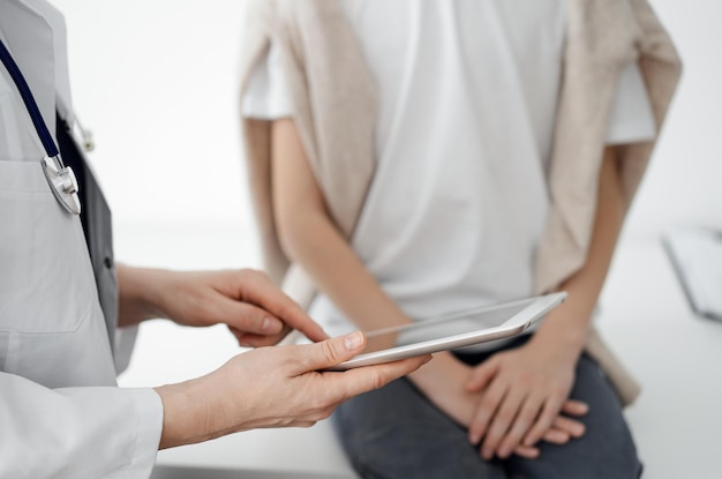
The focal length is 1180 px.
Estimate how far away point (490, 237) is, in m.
1.154
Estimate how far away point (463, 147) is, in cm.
113.3
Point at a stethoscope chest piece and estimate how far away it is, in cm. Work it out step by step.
Position in the image: (62, 184)
Edges: (47, 157), (77, 214)
Size in the image = sqrt((77 - 47)^2 + (214 - 157)^2) = 64 px
Real size ≈ 4.5 cm
Depth = focal length * real size / size in the image = 1180 * 4.5 / 64 = 83.0 cm
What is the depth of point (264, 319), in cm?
100.3
